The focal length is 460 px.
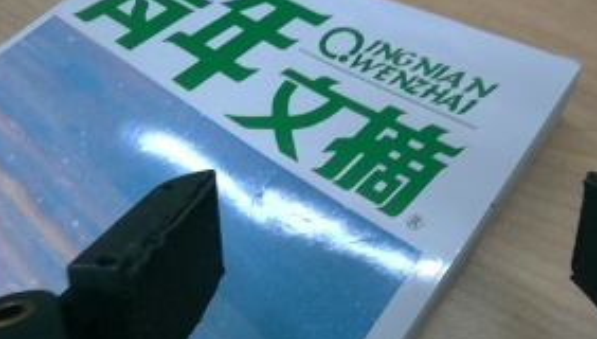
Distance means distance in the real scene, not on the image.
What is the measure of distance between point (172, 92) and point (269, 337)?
0.294 feet

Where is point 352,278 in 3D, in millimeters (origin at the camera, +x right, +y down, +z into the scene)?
(14, 27, 115)

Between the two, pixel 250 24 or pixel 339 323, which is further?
pixel 250 24

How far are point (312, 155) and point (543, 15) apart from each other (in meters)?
0.11

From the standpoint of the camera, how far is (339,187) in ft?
0.42

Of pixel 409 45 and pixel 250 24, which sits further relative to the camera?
pixel 250 24

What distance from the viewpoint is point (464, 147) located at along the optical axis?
125 millimetres

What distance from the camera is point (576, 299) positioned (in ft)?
0.39

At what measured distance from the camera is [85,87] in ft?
0.56

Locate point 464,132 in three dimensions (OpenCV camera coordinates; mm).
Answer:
(48, -11, 127)

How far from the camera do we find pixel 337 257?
119 mm

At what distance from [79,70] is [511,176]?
152 millimetres

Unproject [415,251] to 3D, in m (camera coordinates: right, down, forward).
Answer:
(0.030, 0.021, 0.114)

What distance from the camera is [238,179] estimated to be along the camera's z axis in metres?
0.14

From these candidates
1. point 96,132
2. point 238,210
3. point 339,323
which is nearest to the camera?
point 339,323

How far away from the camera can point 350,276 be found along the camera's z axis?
115 mm

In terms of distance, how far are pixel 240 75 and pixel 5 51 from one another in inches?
3.81

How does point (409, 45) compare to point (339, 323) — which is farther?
point (409, 45)

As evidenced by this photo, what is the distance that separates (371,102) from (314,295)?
6.1 cm

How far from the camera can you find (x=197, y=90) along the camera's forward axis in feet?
0.52

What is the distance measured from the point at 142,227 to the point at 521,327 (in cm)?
10.1

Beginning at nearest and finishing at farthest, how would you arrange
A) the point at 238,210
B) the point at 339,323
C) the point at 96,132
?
the point at 339,323
the point at 238,210
the point at 96,132

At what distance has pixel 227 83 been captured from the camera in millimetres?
158
